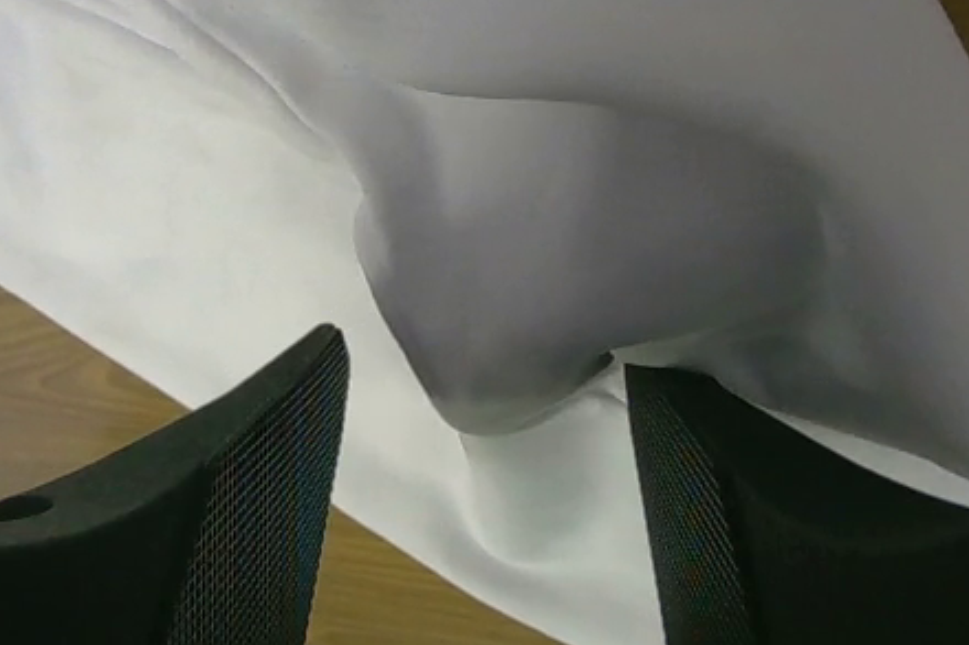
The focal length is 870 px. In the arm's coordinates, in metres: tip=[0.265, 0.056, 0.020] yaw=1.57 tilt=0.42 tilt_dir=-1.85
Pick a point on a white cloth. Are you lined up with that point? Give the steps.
White cloth: at (503, 34)
Going straight down, the gripper lands at: (481, 341)
Offset right in the image ≈ 0.004 m
Offset up in the image ≈ 0.058 m
Image right, in the arm's axes = (cos(yaw), sin(yaw)) = (cos(1.57), sin(1.57)) = (0.001, 1.000)
Image up, in the arm's axes = (-sin(yaw), cos(yaw)) = (-1.000, 0.001)
Move = offset right * image right + offset up * image up = 0.004 * (0.001, 1.000) + 0.058 * (-1.000, 0.001) = (-0.058, 0.004) m
New position = tip + move = (0.265, 0.056) + (-0.058, 0.004) = (0.207, 0.060) m
Length of the move = sqrt((-0.058)^2 + 0.004^2) = 0.058 m
Lined up (within 0.02 m)? 0.058 >= 0.02, so no
